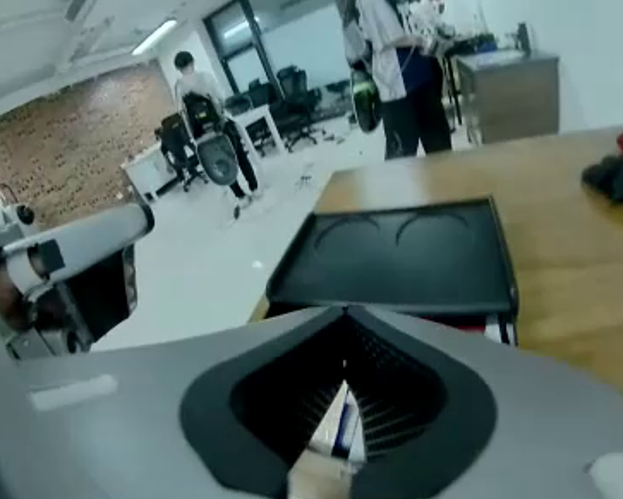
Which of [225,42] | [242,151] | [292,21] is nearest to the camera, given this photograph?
[242,151]

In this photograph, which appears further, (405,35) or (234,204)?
(234,204)

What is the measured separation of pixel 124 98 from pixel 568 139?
19.133 ft

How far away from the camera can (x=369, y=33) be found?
986mm

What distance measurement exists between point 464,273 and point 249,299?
4.893 feet

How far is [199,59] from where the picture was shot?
370.4 centimetres

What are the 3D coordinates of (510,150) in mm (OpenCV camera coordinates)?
(394, -180, 395)

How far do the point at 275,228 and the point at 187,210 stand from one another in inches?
69.24

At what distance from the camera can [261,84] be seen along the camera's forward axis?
140.96 inches

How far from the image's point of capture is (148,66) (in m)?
3.97

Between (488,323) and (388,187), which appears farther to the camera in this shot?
(388,187)

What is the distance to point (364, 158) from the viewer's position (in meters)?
2.24

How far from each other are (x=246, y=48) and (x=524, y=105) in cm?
436.9

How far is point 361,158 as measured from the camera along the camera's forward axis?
2278 mm

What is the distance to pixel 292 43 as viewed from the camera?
3282mm

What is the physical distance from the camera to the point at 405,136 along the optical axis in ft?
4.22

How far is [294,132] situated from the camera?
3.38 meters

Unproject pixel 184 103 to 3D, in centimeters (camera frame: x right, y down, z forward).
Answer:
(-119.9, -124.6, 202.2)

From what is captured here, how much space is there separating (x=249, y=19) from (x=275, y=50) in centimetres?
69.9

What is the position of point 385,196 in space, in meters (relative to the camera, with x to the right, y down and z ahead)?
(0.139, -0.098, 0.470)

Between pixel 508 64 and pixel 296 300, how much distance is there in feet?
4.74

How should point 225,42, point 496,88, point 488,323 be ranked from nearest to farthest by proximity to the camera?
point 488,323 < point 496,88 < point 225,42

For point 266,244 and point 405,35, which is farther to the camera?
point 266,244
